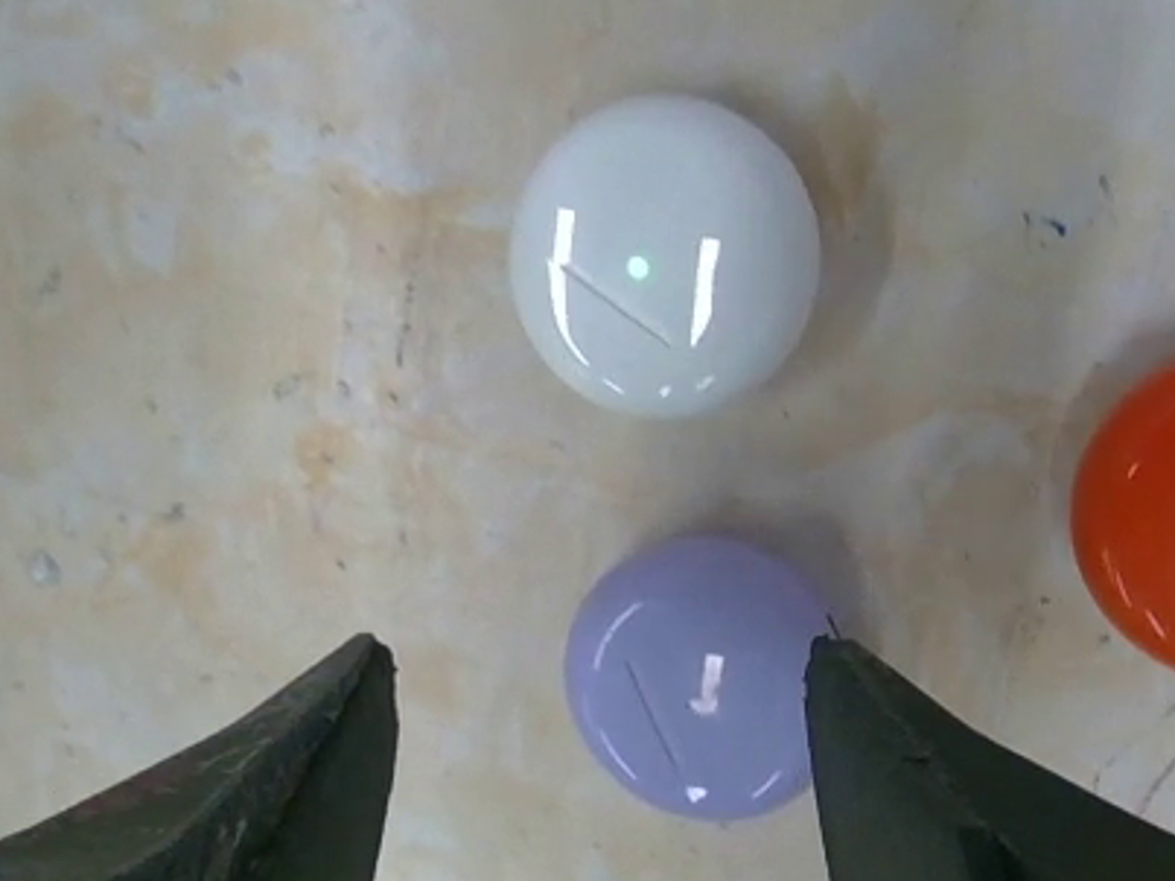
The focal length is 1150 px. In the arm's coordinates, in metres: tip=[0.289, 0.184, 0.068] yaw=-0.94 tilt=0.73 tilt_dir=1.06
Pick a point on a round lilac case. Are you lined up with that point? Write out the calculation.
Round lilac case: pixel (692, 637)
Spot straight below the gripper: (697, 575)
Gap right in the picture ≈ 0.000 m
Gap up in the picture ≈ -0.010 m
Picture right, in the arm's axes = (cos(yaw), sin(yaw)) = (cos(-0.94), sin(-0.94)) = (0.590, -0.808)
Picture up, in the arm's axes = (-sin(yaw), cos(yaw)) = (0.808, 0.590)
Move = gap right * picture right + gap up * picture up = 0.000 * (0.590, -0.808) + (-0.010) * (0.808, 0.590) = (-0.008, -0.006) m
Goal = tip + move = (0.289, 0.184) + (-0.008, -0.006) = (0.281, 0.178) m
Length of the move = sqrt((-0.008)^2 + (-0.006)^2) = 0.010 m
Lined up (within 0.02 m)? 0.010 < 0.02, so yes
